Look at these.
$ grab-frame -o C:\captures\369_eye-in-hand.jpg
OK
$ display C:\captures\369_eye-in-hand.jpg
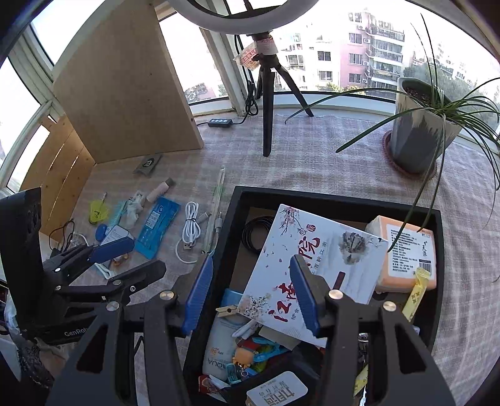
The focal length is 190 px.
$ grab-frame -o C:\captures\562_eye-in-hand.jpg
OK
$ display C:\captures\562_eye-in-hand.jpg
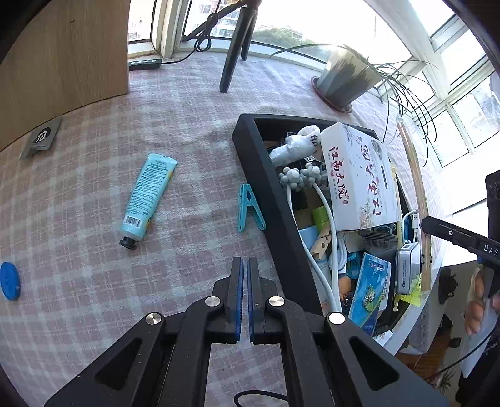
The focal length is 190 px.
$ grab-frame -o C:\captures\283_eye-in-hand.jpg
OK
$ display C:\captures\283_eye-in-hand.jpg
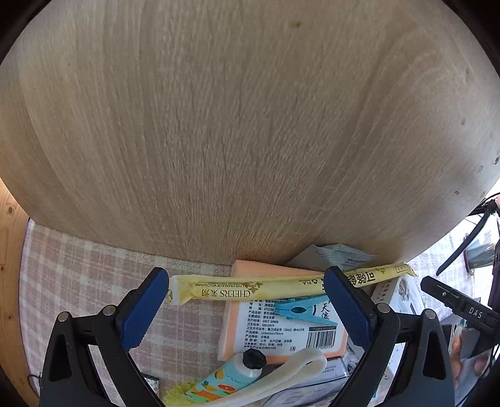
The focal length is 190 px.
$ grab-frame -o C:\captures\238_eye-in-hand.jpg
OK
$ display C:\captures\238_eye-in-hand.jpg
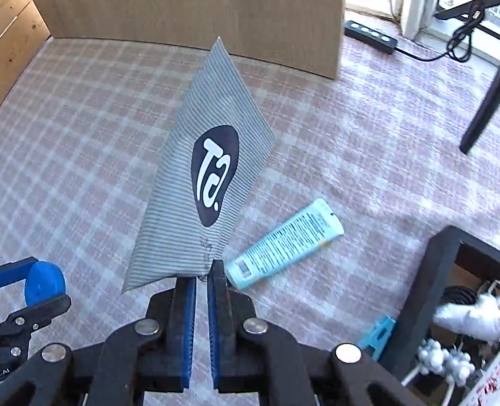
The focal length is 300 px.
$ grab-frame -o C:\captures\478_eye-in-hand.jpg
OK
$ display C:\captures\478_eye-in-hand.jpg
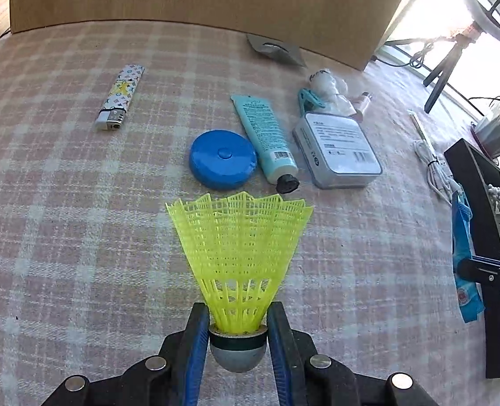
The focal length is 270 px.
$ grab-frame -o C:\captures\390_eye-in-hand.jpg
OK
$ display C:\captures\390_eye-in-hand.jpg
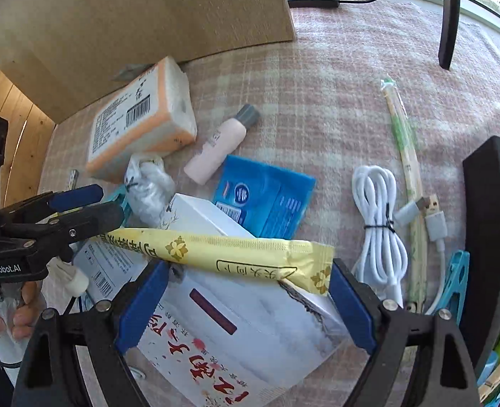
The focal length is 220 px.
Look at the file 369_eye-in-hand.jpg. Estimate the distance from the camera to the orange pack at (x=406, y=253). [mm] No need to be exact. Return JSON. {"answer_mm": 167}
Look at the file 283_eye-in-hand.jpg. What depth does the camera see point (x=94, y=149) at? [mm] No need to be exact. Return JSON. {"answer_mm": 93}
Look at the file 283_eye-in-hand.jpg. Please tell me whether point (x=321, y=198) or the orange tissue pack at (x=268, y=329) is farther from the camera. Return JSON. {"answer": "orange tissue pack at (x=268, y=329)"}
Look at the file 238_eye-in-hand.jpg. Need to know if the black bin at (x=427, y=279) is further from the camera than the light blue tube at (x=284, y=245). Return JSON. {"answer": false}
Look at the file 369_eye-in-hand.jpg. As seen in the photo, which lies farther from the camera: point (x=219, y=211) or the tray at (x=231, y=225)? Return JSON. {"answer": "point (x=219, y=211)"}
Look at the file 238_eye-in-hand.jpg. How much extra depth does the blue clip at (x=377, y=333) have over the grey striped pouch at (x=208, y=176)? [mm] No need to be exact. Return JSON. {"answer_mm": 95}
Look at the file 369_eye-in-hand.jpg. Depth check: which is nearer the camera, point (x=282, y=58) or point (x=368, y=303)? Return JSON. {"answer": "point (x=368, y=303)"}
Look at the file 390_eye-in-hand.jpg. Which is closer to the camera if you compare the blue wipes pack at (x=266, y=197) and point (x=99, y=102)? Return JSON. {"answer": "blue wipes pack at (x=266, y=197)"}
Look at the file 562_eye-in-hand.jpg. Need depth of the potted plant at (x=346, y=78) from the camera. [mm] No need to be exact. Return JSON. {"answer_mm": 311}
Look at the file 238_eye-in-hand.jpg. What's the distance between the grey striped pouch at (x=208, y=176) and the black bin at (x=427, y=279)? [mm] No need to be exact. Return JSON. {"answer_mm": 185}
